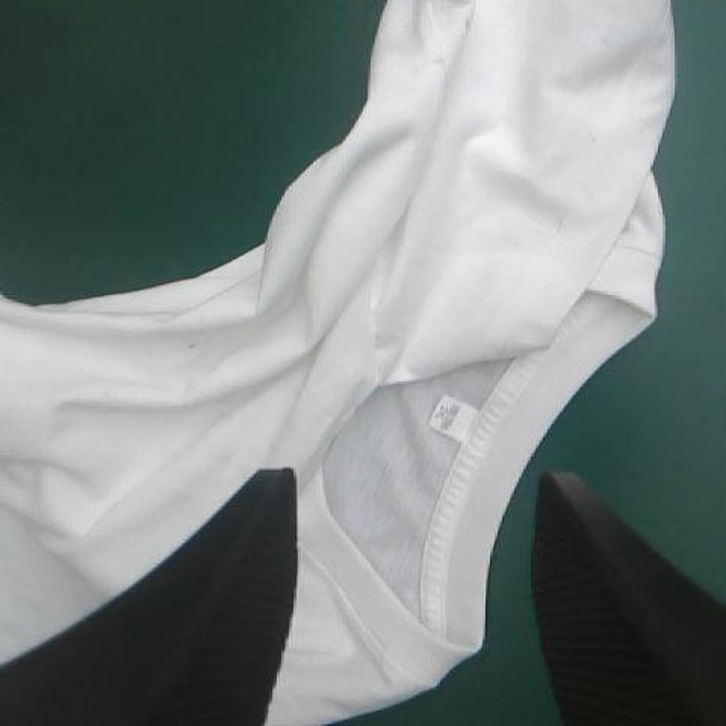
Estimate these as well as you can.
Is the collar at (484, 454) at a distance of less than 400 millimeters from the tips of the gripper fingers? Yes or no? Yes
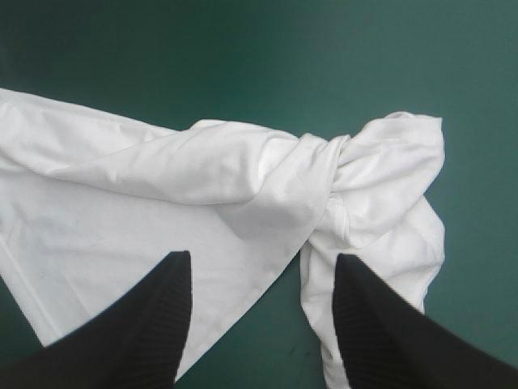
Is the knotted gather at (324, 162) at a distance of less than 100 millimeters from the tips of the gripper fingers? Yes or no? No
